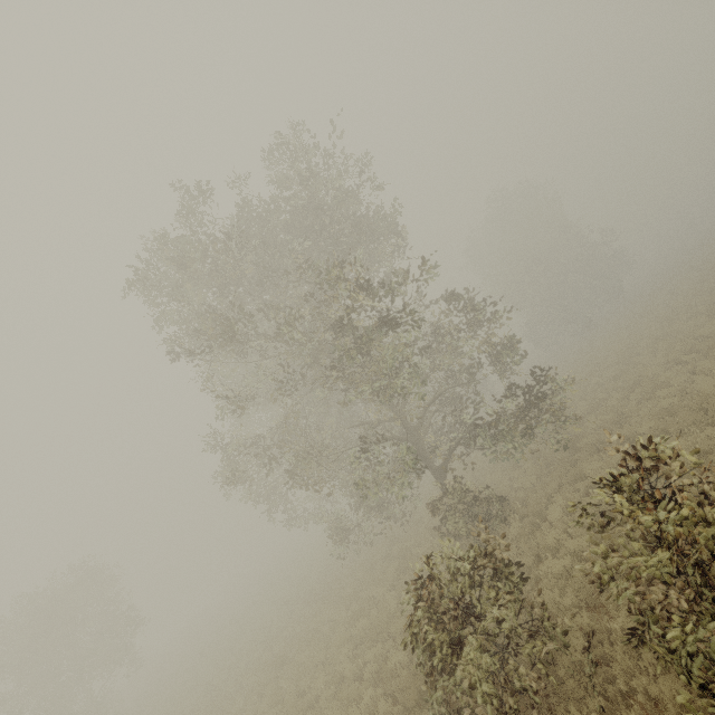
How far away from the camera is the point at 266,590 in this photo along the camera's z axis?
31.6 m

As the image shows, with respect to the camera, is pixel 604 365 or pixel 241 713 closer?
pixel 241 713

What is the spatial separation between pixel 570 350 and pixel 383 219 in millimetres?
27037

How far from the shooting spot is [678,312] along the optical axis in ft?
68.4

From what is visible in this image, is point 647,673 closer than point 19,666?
Yes

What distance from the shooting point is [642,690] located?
17.4 feet

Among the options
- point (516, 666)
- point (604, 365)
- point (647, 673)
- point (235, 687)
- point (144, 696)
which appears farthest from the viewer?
point (144, 696)

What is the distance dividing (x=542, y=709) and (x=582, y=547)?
12.6ft

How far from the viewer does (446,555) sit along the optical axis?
22.7 feet

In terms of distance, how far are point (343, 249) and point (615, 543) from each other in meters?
12.7

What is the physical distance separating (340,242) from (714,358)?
14688 mm

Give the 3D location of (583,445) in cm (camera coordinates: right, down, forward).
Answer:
(826, 320, 1305)

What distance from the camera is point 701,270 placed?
2562 centimetres

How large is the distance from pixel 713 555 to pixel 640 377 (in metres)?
14.1

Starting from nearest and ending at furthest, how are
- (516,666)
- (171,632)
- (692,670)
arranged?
(692,670) < (516,666) < (171,632)

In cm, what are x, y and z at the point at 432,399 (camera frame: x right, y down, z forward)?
(333, 185, 1579)

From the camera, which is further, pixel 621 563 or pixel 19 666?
pixel 19 666

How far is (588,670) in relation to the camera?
228 inches

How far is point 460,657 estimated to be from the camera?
544 centimetres

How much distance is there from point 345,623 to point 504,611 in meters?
11.0

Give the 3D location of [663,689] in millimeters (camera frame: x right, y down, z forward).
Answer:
(4100, 4460, 4797)

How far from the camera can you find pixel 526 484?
44.7 feet
